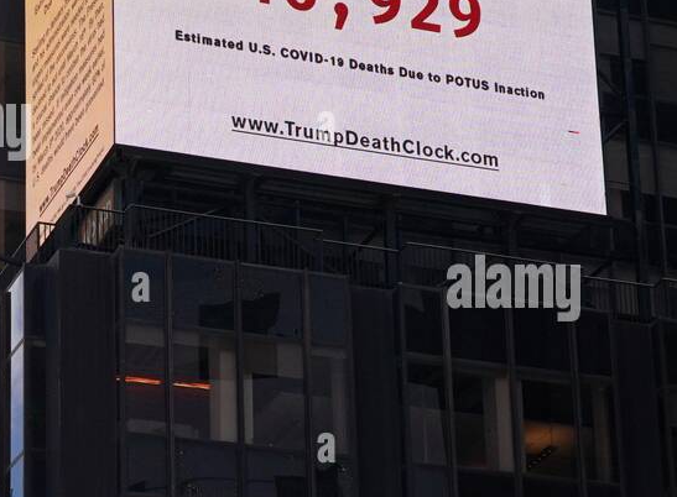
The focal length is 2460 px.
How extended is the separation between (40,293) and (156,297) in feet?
8.95

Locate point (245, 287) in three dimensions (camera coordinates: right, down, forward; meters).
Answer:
(-1.96, 0.83, 52.34)

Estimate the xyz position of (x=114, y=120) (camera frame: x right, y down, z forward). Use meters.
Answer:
(-4.68, -2.68, 52.27)

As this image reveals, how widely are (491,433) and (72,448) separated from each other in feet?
31.6

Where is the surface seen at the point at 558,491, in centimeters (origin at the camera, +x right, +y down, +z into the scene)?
(486, 537, 5409)

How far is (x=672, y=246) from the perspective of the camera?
2609 inches

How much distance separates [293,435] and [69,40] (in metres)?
11.3

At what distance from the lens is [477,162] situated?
55602 millimetres

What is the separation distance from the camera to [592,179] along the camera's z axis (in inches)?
2238

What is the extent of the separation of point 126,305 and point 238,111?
17.2 ft

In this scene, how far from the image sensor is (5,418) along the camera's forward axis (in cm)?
5275

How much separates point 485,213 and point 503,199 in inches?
98.8

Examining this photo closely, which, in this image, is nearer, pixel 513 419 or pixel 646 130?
pixel 513 419

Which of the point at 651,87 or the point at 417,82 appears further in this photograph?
the point at 651,87

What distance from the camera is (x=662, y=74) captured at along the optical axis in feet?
224

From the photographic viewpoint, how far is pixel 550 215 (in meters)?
56.4

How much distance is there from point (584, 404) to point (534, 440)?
6.01ft

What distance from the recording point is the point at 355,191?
5470cm

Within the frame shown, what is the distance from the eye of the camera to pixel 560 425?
55.0 meters

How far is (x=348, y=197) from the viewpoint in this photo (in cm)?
5524

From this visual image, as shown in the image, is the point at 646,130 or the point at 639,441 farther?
the point at 646,130
